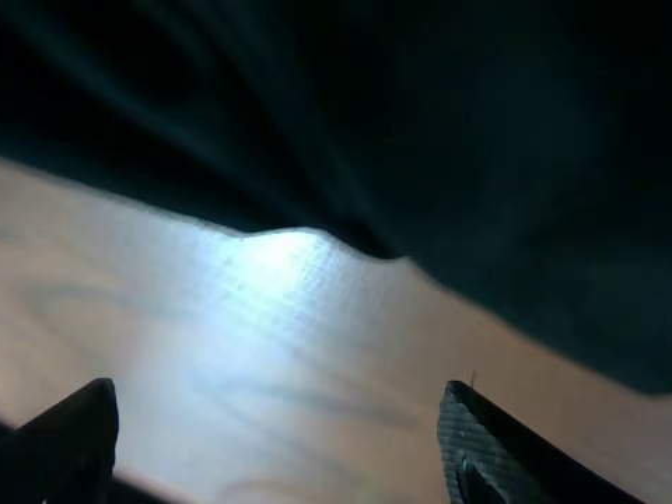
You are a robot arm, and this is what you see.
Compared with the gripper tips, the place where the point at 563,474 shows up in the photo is lower.
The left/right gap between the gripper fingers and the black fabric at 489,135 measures 5.7 cm right.
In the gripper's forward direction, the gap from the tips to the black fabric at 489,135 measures 5.4 cm.
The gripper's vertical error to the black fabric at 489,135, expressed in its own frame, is 4.8 cm up.
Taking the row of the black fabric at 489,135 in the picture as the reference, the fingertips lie below it.
